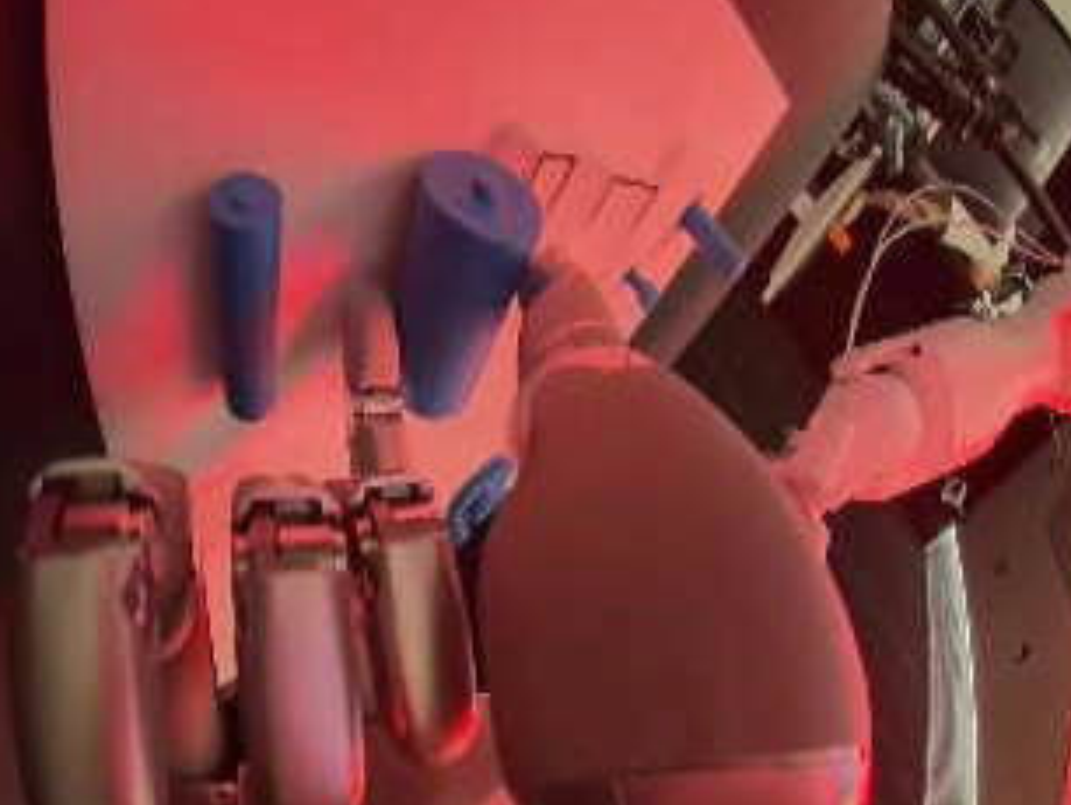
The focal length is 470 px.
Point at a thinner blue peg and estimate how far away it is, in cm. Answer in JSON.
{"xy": [246, 281], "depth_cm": 8.4}
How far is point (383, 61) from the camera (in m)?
0.087
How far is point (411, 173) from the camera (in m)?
0.114
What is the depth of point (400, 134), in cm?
10.4
